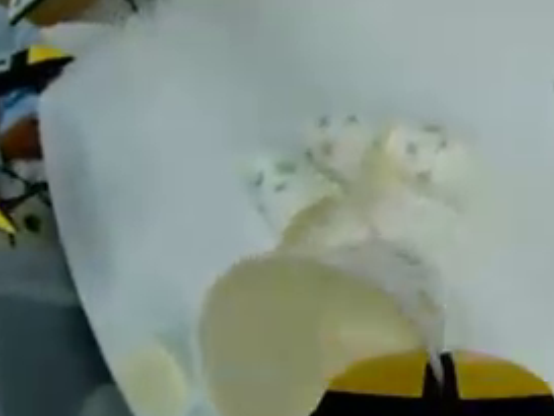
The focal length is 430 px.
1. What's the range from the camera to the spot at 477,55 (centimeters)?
41.4 cm.
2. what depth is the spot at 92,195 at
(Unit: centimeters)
53.4 cm.
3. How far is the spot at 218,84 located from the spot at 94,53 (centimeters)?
26.4 cm.
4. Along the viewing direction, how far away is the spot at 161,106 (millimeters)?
531 mm.
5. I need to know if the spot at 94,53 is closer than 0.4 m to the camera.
No.
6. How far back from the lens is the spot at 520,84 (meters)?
0.390 m.
